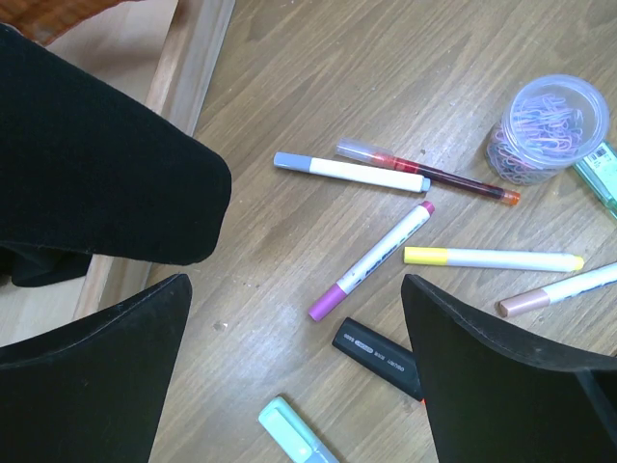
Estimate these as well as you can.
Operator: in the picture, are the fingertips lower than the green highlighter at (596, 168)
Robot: Yes.
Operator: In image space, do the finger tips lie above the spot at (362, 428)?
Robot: Yes.
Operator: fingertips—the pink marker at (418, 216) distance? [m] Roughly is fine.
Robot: 0.16 m.
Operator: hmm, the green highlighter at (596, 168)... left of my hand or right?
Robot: Right.
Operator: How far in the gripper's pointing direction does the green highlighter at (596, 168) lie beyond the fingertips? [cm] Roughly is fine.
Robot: 12 cm.
